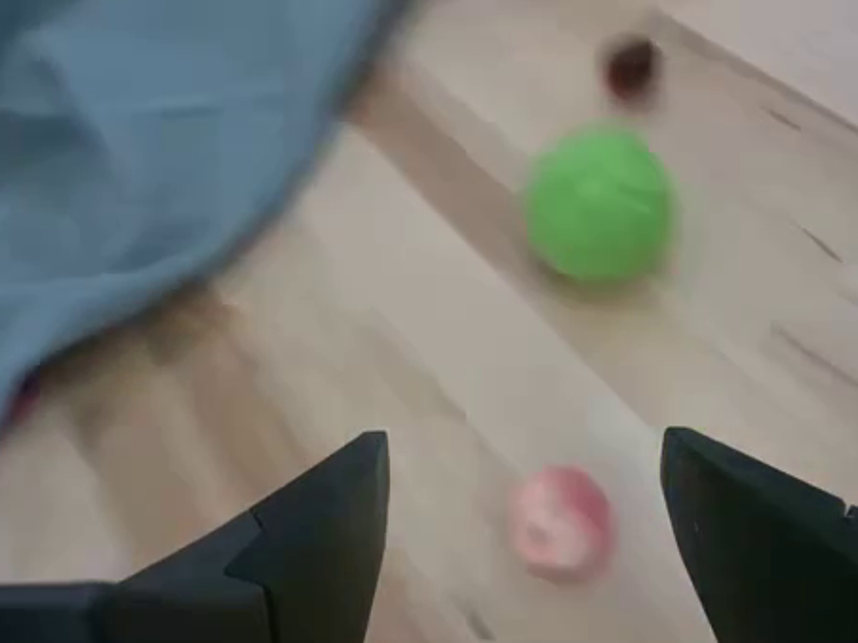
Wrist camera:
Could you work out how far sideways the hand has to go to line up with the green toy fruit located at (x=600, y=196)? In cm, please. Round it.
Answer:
3 to the right
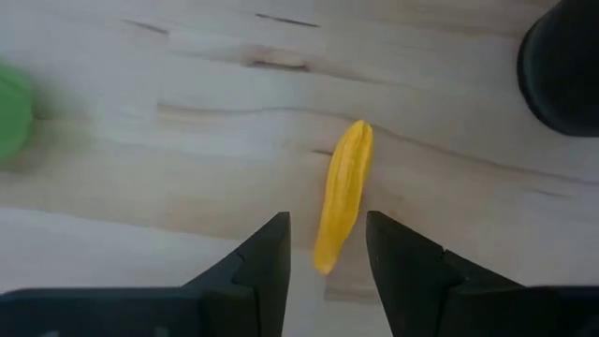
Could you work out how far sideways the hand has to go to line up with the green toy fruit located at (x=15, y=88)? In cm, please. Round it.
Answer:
11 to the left
